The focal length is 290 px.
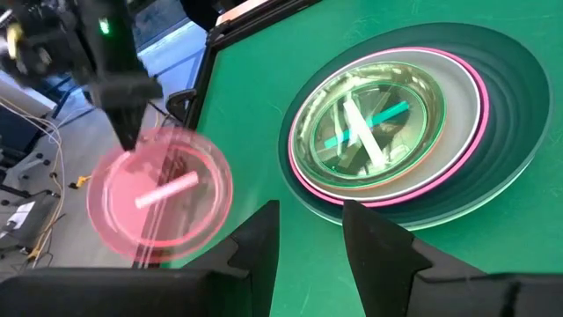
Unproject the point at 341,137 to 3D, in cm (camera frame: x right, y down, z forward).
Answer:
(6.1, -2.6, 30.3)

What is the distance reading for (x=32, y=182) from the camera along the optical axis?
10.622 feet

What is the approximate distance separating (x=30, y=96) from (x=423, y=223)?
16.676 feet

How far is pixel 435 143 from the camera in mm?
243

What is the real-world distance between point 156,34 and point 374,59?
3.80 metres

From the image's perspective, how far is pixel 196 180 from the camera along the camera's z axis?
13.26 inches

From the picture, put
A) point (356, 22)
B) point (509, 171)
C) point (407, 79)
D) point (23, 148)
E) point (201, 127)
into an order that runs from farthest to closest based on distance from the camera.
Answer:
1. point (23, 148)
2. point (201, 127)
3. point (356, 22)
4. point (407, 79)
5. point (509, 171)

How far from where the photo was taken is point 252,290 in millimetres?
61

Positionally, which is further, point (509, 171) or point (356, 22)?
point (356, 22)

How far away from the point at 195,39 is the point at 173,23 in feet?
1.68

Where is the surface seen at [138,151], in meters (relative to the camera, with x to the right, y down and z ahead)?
(-0.172, -0.013, 0.335)

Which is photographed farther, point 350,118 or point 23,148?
point 23,148

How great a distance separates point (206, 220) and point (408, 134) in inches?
8.88

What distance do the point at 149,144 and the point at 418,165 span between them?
291mm

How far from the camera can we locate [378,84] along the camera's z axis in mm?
314

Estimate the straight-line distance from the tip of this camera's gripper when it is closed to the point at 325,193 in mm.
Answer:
162

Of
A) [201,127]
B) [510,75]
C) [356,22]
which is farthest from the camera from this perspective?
[201,127]

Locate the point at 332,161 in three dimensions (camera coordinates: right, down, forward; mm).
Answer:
(49, 0, 289)

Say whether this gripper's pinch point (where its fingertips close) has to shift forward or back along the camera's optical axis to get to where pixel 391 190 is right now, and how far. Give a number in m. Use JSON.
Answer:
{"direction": "forward", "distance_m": 0.124}

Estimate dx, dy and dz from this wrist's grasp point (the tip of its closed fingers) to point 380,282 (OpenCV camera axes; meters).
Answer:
(0.015, 0.012, -0.035)

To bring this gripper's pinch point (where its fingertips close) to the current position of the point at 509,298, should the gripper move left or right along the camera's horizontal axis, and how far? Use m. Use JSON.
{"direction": "right", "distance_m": 0.019}

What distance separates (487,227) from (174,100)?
0.54 metres

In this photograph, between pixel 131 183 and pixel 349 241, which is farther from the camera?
pixel 131 183

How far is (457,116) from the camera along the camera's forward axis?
245 millimetres

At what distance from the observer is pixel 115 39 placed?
26.5 centimetres

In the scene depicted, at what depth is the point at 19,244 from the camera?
252.8 cm

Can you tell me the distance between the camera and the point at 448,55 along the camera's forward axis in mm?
276
